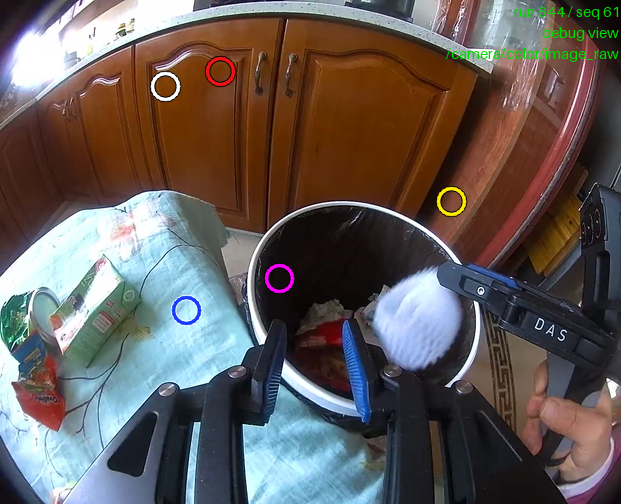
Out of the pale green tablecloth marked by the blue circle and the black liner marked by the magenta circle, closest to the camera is the pale green tablecloth.
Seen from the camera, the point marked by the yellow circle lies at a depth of 59.4 cm.
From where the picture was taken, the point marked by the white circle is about 41.8 cm away.
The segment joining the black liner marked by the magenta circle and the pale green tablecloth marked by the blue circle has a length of 8.5 cm.
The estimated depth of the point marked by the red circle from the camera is 40.1 cm.
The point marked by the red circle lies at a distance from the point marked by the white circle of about 18.2 cm.
